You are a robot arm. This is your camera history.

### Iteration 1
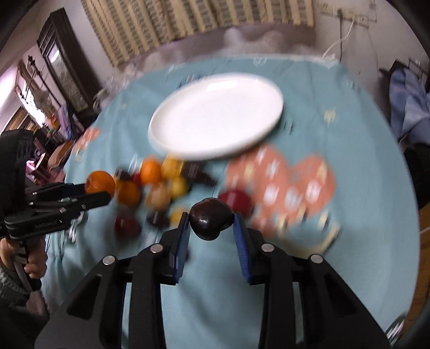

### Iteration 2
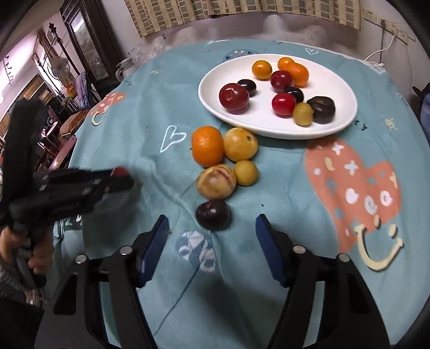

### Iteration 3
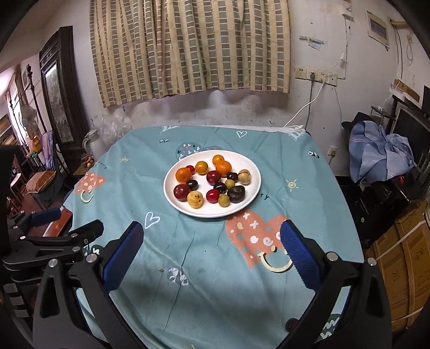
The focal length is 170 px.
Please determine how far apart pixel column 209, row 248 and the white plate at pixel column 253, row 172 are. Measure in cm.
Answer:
23.8 cm
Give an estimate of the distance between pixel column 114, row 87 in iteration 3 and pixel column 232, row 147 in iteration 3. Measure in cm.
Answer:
108.3 cm
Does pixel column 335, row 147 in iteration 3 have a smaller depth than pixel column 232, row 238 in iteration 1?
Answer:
no
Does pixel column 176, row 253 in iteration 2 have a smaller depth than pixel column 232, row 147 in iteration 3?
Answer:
yes
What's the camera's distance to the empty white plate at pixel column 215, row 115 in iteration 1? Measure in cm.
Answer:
30.9 cm
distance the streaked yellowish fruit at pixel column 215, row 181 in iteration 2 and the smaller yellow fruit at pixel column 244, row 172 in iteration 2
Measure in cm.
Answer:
3.3 cm
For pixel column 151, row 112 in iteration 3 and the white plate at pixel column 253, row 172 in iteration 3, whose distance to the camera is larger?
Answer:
pixel column 151, row 112 in iteration 3
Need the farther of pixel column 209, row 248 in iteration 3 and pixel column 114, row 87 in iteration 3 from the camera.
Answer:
pixel column 114, row 87 in iteration 3
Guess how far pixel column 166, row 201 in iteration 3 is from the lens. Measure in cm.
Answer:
42.4 cm
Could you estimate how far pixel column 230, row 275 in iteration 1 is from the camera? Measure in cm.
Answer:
15.7 cm
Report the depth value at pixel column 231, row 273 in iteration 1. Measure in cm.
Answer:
15.9 cm
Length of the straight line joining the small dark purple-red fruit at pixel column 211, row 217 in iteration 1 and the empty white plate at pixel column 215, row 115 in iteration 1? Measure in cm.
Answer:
24.1 cm
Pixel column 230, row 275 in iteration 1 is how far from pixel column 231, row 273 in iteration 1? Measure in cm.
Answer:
0.4 cm
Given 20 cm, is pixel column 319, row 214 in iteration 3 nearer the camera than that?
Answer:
no
